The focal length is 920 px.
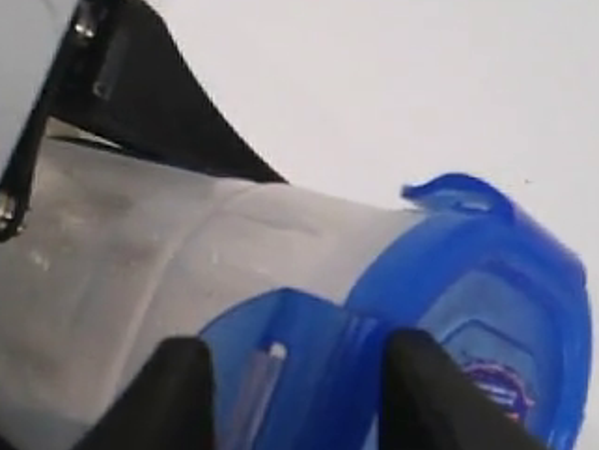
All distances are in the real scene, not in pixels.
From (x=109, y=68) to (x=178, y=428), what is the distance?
0.252 feet

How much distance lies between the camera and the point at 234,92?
0.962ft

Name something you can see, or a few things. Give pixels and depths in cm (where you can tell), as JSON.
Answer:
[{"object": "white tray", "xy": [448, 19], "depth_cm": 31.6}, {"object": "lid", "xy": [502, 320]}]

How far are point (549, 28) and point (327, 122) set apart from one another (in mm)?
90

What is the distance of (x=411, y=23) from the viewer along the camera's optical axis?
0.31m

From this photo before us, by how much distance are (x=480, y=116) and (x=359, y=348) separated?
218 mm

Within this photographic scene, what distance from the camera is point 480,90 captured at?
0.32 meters

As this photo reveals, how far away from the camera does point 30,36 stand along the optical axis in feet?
0.36

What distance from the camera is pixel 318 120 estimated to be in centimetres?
30.3

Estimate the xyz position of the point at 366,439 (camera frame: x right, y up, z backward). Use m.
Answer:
(0.008, -0.027, -0.119)

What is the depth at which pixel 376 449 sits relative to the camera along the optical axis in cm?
12.0

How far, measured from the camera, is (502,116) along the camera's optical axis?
0.32 meters

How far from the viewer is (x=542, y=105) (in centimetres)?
32.8

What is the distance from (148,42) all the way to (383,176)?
0.541ft

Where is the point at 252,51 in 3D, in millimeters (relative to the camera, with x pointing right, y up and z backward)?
(-15, 56, -295)

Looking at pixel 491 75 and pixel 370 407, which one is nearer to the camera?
pixel 370 407
